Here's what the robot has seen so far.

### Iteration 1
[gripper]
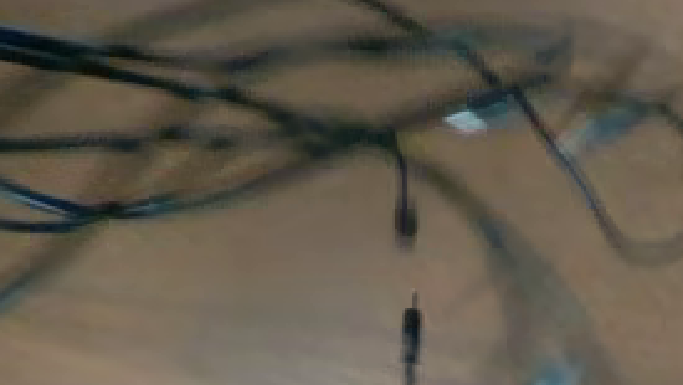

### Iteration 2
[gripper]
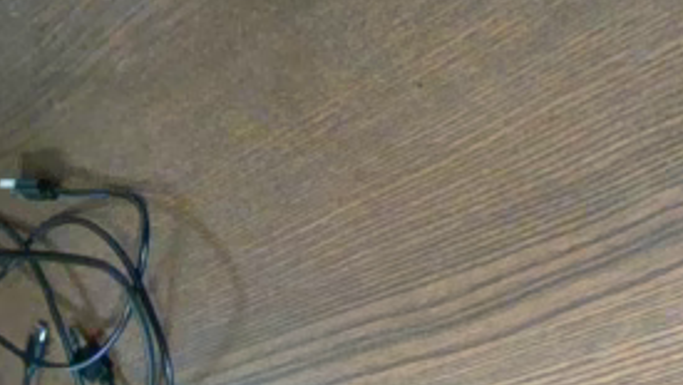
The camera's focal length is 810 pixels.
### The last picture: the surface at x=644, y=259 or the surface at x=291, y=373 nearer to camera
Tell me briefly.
The surface at x=644, y=259 is in front.

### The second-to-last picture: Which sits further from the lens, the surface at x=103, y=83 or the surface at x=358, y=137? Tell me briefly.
The surface at x=103, y=83, it's more distant.

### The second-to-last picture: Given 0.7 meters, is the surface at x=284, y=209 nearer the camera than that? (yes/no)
yes

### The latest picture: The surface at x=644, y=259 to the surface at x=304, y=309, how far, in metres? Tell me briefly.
Estimated: 0.139 meters.

